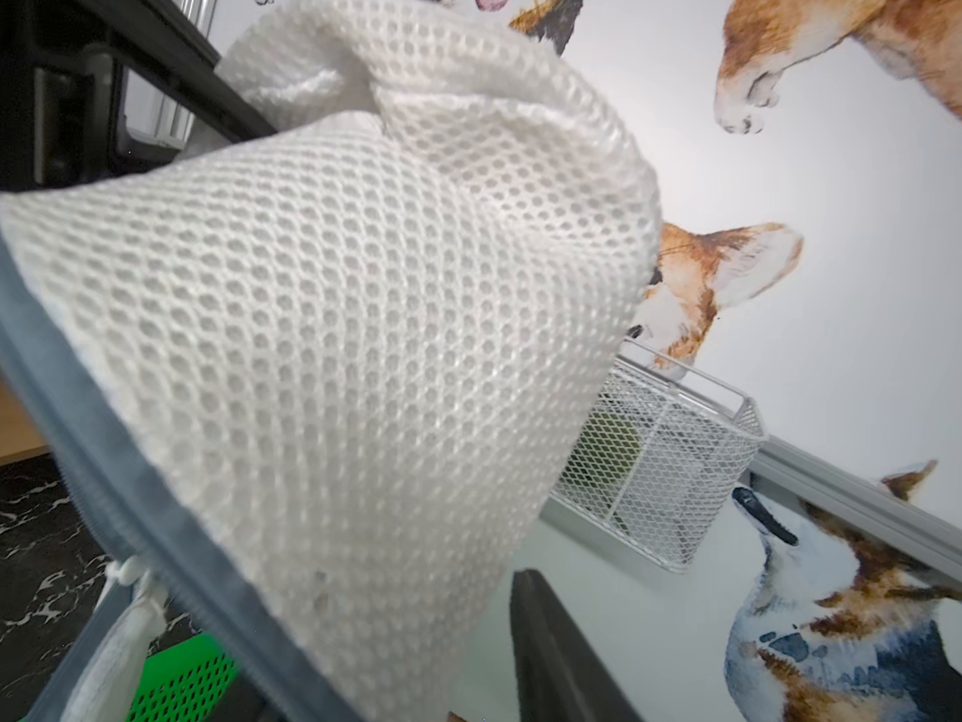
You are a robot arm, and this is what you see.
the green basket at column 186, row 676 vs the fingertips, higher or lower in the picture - Lower
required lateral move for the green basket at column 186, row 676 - Left
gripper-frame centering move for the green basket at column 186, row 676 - Left by 20.3 cm, then down by 31.5 cm
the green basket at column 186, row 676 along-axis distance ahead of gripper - 15.1 cm
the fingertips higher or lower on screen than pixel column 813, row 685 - Higher
